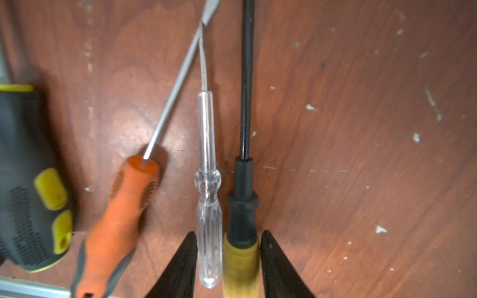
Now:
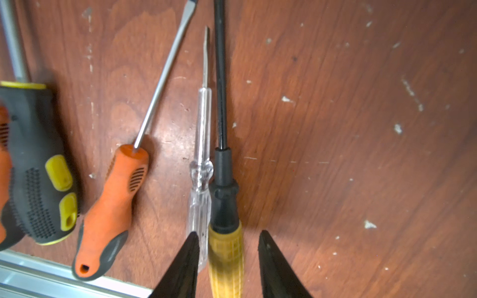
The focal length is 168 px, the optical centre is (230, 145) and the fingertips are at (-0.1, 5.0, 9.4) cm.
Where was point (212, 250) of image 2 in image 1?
[229, 265]
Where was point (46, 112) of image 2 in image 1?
[33, 119]
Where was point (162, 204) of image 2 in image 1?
[171, 217]
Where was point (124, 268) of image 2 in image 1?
[125, 285]
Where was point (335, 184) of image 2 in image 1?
[351, 192]
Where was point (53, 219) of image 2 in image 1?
[45, 243]
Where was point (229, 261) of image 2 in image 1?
[248, 276]
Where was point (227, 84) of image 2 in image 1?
[251, 90]
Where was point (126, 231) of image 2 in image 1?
[133, 250]
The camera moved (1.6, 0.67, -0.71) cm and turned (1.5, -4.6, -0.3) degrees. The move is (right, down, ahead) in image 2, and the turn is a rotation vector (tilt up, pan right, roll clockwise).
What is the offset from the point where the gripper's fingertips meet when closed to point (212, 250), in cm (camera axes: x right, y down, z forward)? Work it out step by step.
Same point in image 1: (229, 265)
Lens distortion: small
Without the rotation = (229, 265) rotated by (-1.5, 4.6, 0.3) degrees = (242, 272)
Shift in x = 242 − 212 = 30 px
Pixels from centre = 242 − 230 = 12 px
Depth = (focal length × move right − pixels from centre × move ahead) ÷ shift = (168 × 1.6 − 12 × (-0.71)) ÷ 30 = (268.8 − (-8.52)) ÷ 30 = 277.32 ÷ 30 = 9.2 cm
Right of the camera ≈ -1.0 cm
Down from the camera ≈ 5.4 cm
From the fingertips = (right, down, depth) − fingertips = (-1.0, 5.4, 9.2) − (-0.1, 5.0, 9.4) = (-0.9, 0.4, -0.2) cm
Between the fingers? yes
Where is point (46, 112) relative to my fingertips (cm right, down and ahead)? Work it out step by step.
Same point in image 1: (33, 119)
Lens distortion: small
Without the rotation = (33, 119) rotated by (-1.5, 4.6, 0.3) degrees = (63, 125)
Shift in x = 63 − 46 = 17 px
Pixels from centre = 63 − 230 = -167 px
Depth = (focal length × move right − pixels from centre × move ahead) ÷ shift = (168 × 1.6 − (-167) × (-0.71)) ÷ 17 = (268.8 − 118.57) ÷ 17 = 150.23 ÷ 17 = 8.8 cm
Right of the camera = (x − centre x) × depth ÷ focal length = (46 − 230) × 8.8 ÷ 168 = -9.6 cm
Down from the camera = (y − centre y) × depth ÷ focal length = (112 − 145) × 8.8 ÷ 168 = -1.7 cm
From the fingertips = (right, down, depth) − fingertips = (-9.6, -1.7, 8.8) − (-0.1, 5.0, 9.4) = (-9.5, -6.7, -0.6) cm
Between the fingers? no
